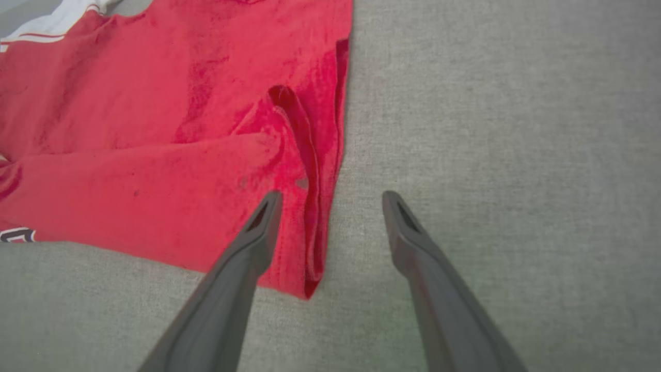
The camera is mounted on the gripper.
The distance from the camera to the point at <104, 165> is 17.2cm.
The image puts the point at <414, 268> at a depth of 7.5cm.
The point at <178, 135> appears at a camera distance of 17.2cm.
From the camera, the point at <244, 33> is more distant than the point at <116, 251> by 3.3cm.
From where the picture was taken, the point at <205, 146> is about 15.7cm away.
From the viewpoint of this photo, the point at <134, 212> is 16.0cm away.
